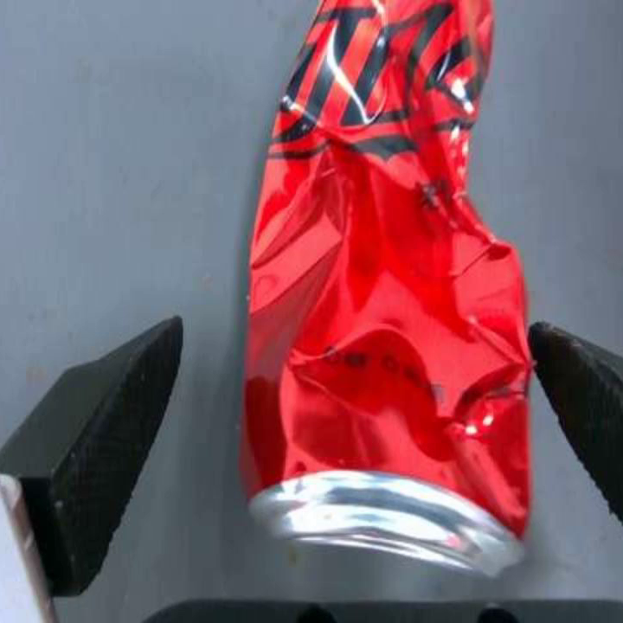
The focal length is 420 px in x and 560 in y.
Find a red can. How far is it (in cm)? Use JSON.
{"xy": [387, 360], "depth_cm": 9.0}
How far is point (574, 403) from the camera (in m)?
0.100
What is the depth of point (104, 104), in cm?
17.0
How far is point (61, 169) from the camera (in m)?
0.159
